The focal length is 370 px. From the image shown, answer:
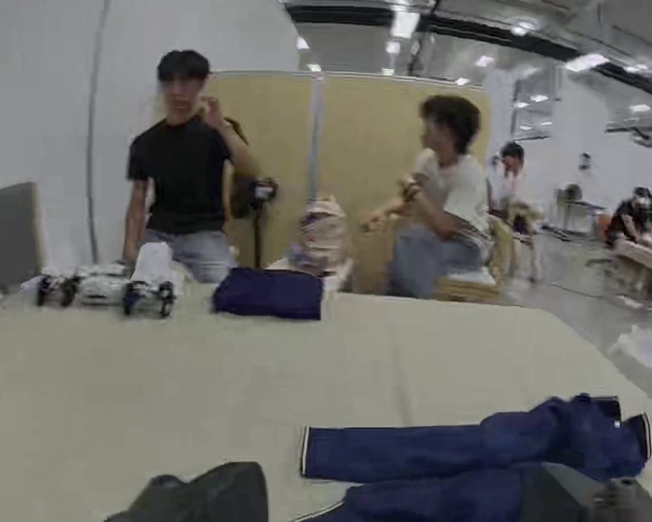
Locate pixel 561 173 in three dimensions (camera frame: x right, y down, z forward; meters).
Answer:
(4.691, -1.942, 6.389)

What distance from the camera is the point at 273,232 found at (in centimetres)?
216.0

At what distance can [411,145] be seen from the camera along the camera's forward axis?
2.015 m

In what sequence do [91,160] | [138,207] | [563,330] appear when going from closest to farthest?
[563,330] → [138,207] → [91,160]

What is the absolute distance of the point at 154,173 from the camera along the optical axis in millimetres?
1379

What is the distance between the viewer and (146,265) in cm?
99.3

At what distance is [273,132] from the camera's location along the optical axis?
207.0cm

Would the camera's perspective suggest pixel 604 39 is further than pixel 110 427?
Yes

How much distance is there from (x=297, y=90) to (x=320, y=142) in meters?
0.342

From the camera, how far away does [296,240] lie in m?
2.064

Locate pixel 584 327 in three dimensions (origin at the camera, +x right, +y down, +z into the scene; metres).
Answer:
(1.819, 0.442, 2.149)

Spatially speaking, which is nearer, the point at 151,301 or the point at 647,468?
the point at 647,468

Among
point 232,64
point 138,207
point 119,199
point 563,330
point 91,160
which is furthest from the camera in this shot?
point 232,64

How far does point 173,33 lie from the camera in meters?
2.112

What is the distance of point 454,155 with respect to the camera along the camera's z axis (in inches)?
60.89

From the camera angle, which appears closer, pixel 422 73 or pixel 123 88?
pixel 123 88

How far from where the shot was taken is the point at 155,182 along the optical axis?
1.393 metres

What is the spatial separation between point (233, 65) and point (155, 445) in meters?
3.517

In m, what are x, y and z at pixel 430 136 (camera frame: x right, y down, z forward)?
(0.444, -0.565, 1.555)

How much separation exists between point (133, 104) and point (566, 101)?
24.957 ft

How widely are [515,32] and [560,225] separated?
3.973m

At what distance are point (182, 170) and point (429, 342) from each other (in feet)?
3.677

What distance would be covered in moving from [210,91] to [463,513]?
2.296 meters
